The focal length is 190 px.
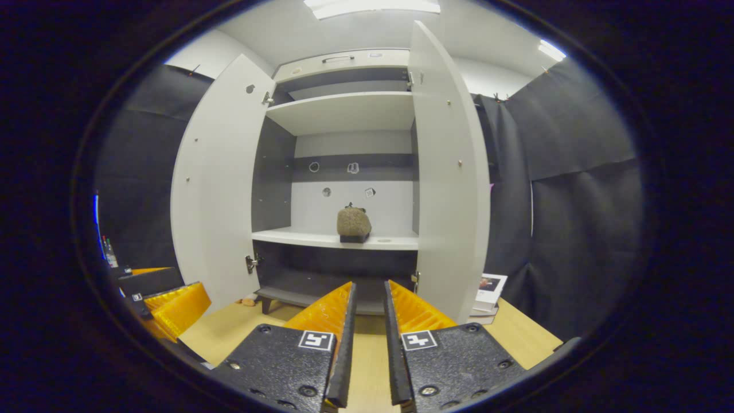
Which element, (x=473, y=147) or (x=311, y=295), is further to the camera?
(x=311, y=295)

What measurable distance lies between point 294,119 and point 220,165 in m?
0.352

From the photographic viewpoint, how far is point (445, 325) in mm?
77

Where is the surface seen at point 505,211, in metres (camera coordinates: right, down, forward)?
(0.755, 0.007, 0.801)

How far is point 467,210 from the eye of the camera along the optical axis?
0.169 m

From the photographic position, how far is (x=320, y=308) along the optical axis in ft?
0.334

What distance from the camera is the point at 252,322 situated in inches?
15.42

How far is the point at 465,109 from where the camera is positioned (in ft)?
0.477

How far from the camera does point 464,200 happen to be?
17.7cm

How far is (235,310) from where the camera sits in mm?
431

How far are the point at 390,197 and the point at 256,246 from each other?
19.57 inches

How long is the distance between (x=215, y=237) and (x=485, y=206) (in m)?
0.500

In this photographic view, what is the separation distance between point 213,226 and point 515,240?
1.297m

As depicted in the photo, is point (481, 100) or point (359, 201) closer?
point (359, 201)

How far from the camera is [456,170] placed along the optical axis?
0.198 meters

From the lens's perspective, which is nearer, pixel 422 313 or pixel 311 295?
pixel 422 313

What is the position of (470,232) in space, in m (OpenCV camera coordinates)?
(0.101, 0.024, 0.161)

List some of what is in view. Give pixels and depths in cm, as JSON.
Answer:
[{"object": "booklet", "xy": [489, 290], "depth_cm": 47.6}, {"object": "shoe", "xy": [353, 224], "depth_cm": 39.0}]
